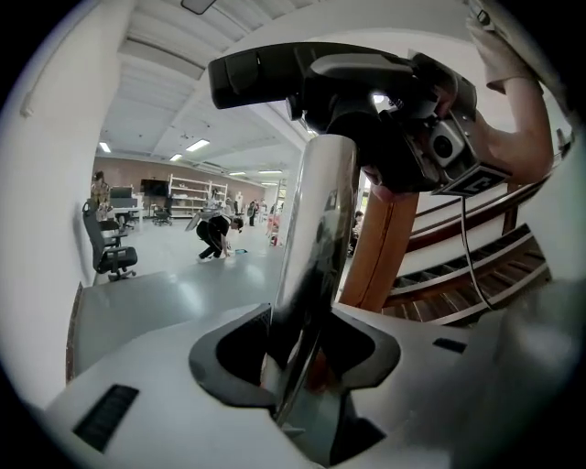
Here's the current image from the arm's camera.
Length of the straight line joining the spot at pixel 245,123 and the spot at pixel 391,264? Report lengths in cm.

~342.2 centimeters

Measure the straight-line distance from the spot at pixel 377,288 to the spot at pixel 276,109. Report lengths in cm.

~287.3 centimeters

Please tell me the depth of the spot at pixel 396,215 as seen from the camera. Report lengths in cm.

~36.8 centimeters

Out of the spot at pixel 276,109 and the spot at pixel 396,292, which is closer in?

the spot at pixel 396,292

nearer the camera? the spot at pixel 245,123 or the spot at pixel 380,222

the spot at pixel 380,222

Report the point-to-point distance between the spot at pixel 396,215 and the spot at pixel 396,292. Report lengths in cm.

~30.9 centimeters

quick q: the spot at pixel 391,264 under 30 centimeters from the cam?

no

Give me the depth of the spot at pixel 377,288. Report lengths in cm.

~41.2 centimeters

